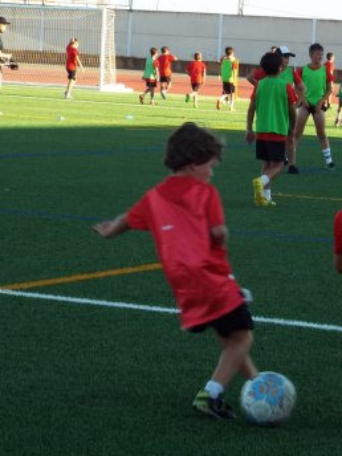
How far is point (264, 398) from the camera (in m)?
5.633
